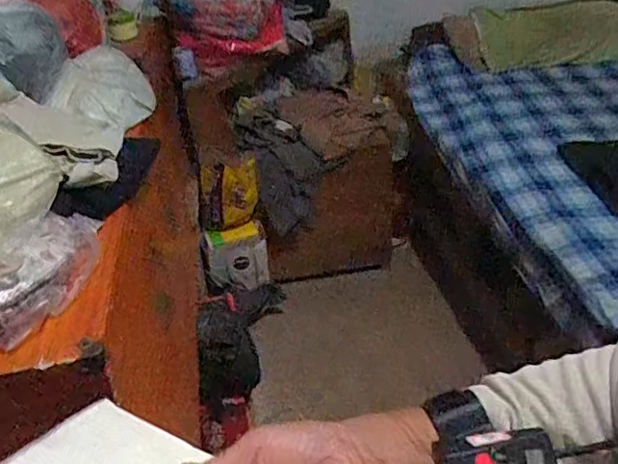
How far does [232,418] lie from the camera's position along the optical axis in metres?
1.22

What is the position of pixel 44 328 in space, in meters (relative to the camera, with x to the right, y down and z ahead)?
(-0.279, 0.102, 0.592)

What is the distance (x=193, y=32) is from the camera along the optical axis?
5.646 ft

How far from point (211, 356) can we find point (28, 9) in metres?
0.74

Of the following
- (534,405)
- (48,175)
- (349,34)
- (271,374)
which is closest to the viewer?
(534,405)

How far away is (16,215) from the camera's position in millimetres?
617

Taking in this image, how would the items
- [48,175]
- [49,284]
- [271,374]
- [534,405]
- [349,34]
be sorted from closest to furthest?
[534,405] → [49,284] → [48,175] → [271,374] → [349,34]

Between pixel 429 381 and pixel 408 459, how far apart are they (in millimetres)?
1194

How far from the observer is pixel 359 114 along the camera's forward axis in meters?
1.91

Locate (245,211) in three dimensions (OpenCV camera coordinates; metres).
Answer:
(-0.196, -0.065, 1.764)

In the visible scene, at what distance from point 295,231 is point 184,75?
588 mm

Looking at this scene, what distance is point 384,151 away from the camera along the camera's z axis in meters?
1.87

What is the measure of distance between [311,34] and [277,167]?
1.508ft

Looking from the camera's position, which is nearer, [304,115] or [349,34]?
[304,115]

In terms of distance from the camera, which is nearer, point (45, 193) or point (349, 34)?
point (45, 193)

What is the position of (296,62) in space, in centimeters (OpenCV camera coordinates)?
(-3.9, -55.8, 185.7)

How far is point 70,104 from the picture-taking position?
940 millimetres

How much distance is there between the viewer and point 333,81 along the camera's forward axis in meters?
2.06

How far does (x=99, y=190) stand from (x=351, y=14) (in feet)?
5.24

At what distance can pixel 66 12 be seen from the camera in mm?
1164

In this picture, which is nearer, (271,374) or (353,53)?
(271,374)

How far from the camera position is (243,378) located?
1224 millimetres

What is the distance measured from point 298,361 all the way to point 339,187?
56.4 centimetres
